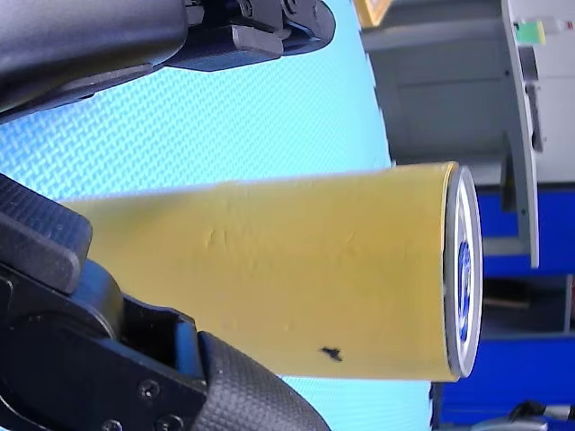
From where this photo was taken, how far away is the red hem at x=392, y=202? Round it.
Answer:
No red hem in view, so I can't say.
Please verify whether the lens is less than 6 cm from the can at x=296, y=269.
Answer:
No
